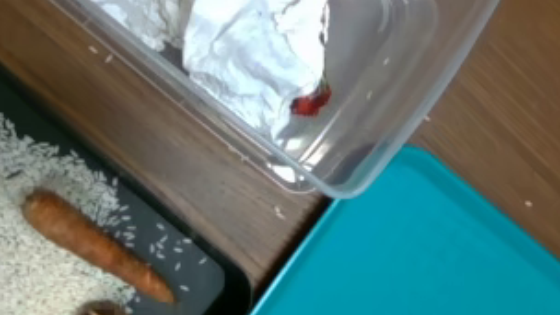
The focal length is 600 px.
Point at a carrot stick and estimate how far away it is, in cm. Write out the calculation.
Pixel: (56, 218)
Edges: (26, 198), (171, 302)
Span in pixels = √((171 − 26)² + (302 − 198)²) = 178 px
Actual span ≈ 12.1 cm
Distance from the camera = focal length × actual span ÷ span in pixels = 600 × 12.1 ÷ 178 = 40.8 cm
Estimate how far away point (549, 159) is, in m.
0.508
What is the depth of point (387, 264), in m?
0.469
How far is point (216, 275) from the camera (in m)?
0.436
